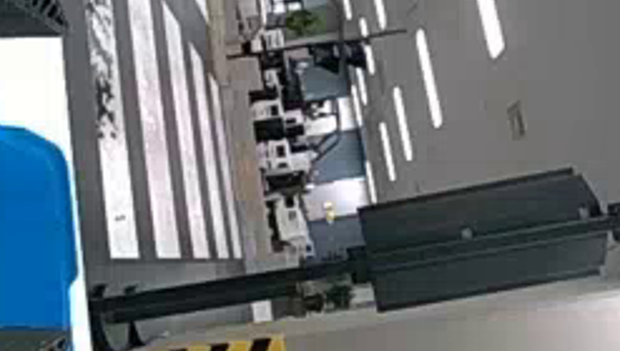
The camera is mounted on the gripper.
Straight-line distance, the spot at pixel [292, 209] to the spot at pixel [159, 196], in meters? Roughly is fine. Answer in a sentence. It's about 4.1 metres.
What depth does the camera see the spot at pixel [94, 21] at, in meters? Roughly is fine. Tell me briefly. Roughly 2.9 metres.
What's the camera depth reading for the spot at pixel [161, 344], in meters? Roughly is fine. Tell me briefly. About 2.5 metres.
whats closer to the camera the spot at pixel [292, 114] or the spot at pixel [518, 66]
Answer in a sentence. That's the spot at pixel [518, 66].
